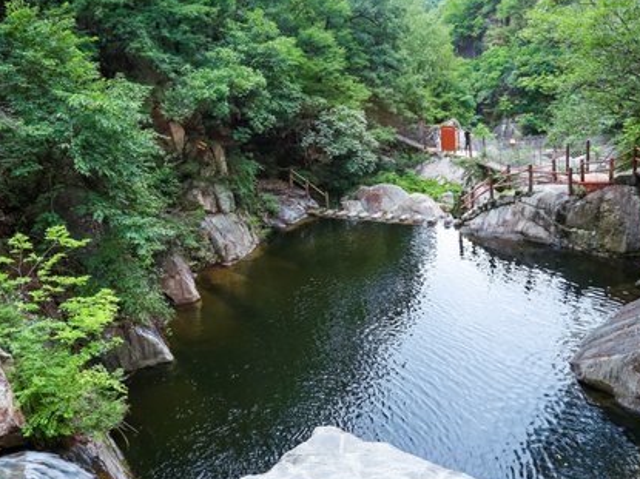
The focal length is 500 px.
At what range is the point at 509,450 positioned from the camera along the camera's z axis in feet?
27.4

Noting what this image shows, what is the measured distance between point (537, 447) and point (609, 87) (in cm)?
965

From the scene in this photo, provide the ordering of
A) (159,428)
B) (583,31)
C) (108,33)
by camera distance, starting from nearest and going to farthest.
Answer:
(159,428), (583,31), (108,33)

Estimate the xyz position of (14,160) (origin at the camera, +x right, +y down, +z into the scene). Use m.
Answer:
(-5.61, -1.46, 9.86)

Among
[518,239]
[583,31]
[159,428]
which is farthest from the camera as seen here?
[518,239]

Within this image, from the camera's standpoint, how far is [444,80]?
3670 cm

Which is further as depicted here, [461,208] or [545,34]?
[461,208]

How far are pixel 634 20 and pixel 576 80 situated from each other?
2011 mm

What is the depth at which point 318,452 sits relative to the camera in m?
6.09

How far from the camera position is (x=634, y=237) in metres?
16.7

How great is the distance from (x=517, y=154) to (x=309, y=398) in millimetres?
20644

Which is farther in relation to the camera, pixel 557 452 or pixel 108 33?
pixel 108 33

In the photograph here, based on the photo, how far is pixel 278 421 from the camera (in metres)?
9.47

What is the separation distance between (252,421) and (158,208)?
5939 millimetres

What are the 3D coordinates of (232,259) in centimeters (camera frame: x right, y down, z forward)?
(-321, 75, 1916)

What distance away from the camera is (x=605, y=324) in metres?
11.1

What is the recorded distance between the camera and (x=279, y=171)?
2802cm

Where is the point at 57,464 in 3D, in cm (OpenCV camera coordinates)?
(-294, 255, 600)

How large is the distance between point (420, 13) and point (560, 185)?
20599 mm

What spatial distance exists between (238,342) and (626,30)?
40.2ft

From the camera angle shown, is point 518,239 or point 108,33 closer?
point 108,33

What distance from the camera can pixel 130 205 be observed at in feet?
37.6

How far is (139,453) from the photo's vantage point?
8723 millimetres
